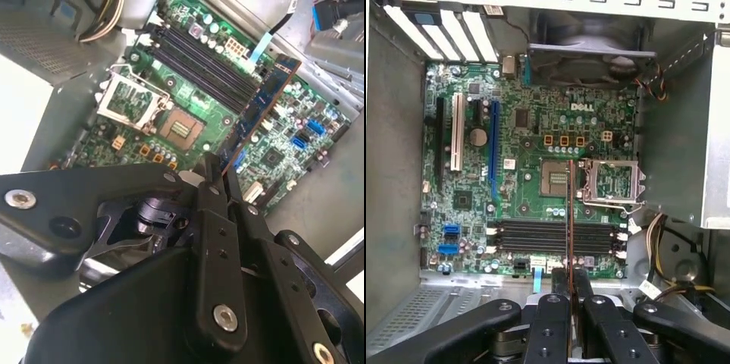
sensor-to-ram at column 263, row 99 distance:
14.1 centimeters
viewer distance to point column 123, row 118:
33.1 centimeters
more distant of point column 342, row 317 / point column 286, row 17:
Point column 286, row 17
